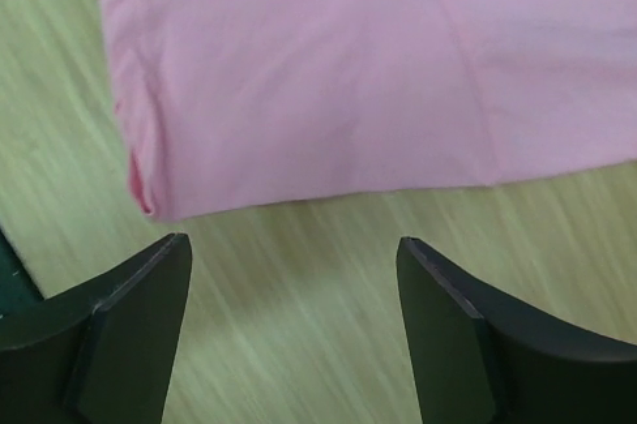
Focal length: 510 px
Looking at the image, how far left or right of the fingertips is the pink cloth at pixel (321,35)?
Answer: Right: 0.012 meters.
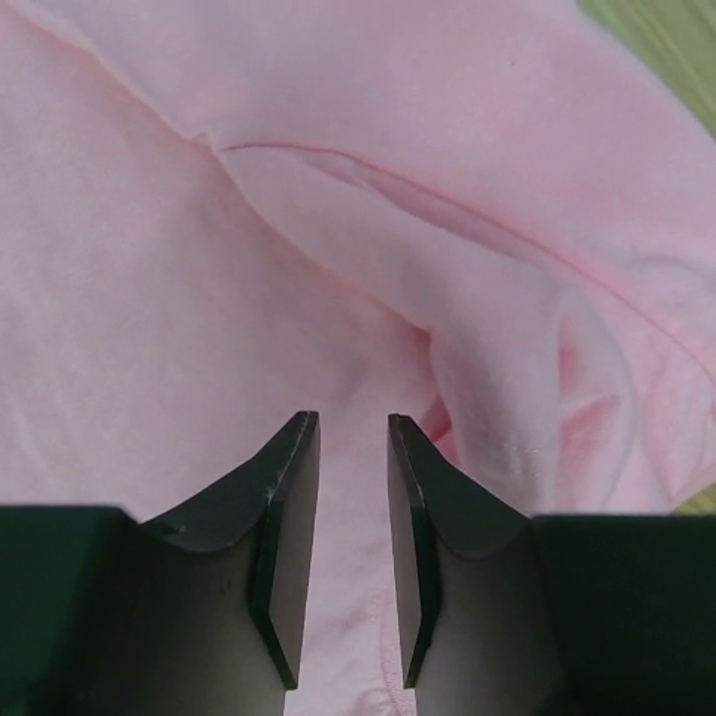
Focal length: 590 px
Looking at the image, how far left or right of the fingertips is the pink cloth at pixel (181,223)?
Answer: Left: 0.045 meters.
